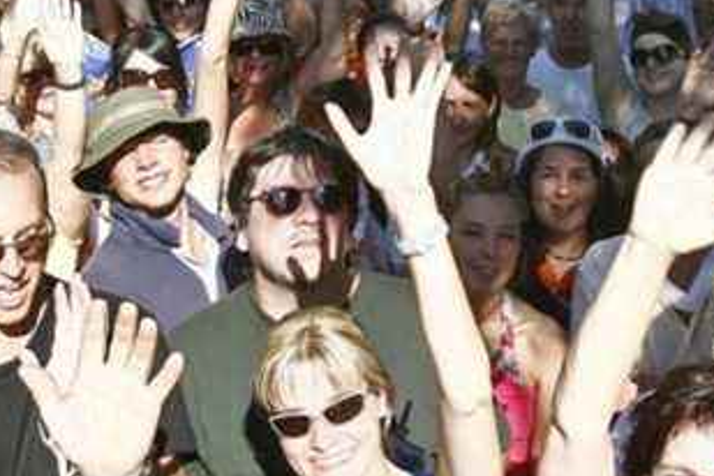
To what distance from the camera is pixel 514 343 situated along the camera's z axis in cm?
388

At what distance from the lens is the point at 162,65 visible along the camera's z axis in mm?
5164

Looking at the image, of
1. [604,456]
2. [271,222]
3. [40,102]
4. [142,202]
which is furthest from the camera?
[40,102]

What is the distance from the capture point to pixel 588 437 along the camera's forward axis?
8.74 feet

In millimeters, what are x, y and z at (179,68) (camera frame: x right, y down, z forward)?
(-656, -626, 5341)

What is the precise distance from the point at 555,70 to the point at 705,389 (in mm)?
3612

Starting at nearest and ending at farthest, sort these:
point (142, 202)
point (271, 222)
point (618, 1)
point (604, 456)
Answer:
point (604, 456) → point (271, 222) → point (142, 202) → point (618, 1)

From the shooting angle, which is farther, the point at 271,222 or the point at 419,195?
the point at 271,222

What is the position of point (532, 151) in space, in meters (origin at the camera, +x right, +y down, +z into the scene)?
(0.55, -0.27, 4.57)

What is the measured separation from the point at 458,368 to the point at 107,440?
0.66 m

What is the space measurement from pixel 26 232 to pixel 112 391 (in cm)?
65

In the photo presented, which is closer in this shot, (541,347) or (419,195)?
(419,195)

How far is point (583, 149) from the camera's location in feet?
14.9

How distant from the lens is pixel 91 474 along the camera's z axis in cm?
264

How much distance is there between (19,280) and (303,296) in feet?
2.29

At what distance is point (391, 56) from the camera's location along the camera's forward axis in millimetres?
5461

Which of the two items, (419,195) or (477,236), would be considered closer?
(419,195)

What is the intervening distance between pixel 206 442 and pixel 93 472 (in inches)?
30.6

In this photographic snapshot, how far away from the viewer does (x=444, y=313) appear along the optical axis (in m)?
2.78

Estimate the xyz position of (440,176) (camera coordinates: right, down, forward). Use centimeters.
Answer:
(29, -21, 506)

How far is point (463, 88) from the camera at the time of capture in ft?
16.7

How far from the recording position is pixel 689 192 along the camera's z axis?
106 inches

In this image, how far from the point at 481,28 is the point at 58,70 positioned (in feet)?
7.90
